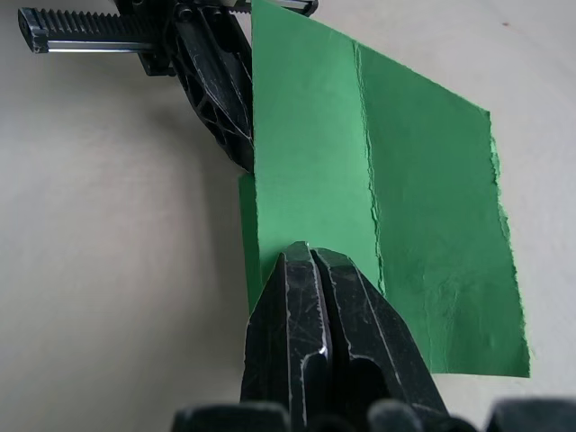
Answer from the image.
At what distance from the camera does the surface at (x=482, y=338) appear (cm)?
10.3 cm
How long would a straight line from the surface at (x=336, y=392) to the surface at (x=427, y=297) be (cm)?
6.1 cm
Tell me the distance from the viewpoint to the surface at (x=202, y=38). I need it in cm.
13.7 cm
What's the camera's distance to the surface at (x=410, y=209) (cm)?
12.7 cm
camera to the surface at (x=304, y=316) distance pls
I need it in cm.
6.3 cm
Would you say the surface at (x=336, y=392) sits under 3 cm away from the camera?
No
